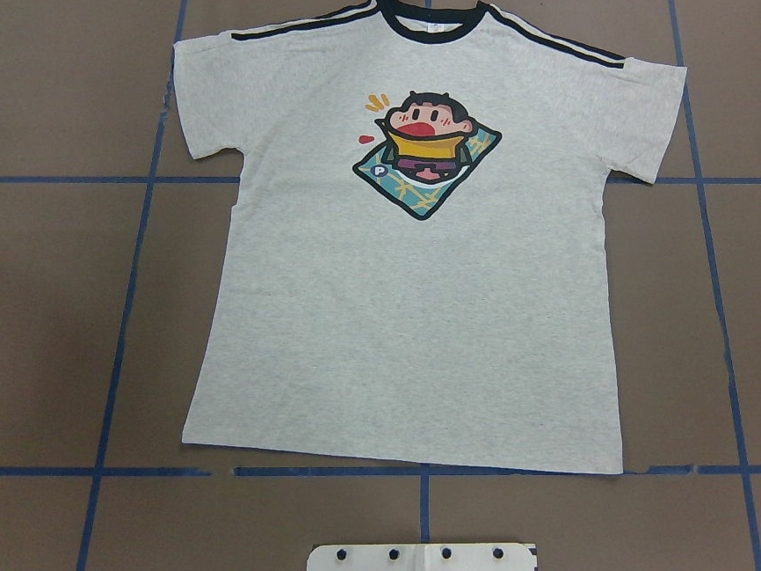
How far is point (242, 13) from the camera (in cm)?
100.5
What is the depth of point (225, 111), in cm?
93.1
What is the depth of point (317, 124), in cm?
92.9
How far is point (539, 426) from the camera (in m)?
0.777
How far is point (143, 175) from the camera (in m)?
0.897
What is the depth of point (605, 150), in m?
0.915
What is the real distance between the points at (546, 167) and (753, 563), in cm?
56.6
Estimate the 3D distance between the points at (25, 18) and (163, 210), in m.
0.431
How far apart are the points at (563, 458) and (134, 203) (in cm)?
68.7
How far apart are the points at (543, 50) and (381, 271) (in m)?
0.444
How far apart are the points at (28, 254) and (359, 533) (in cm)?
59.1
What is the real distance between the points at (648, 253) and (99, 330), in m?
0.754
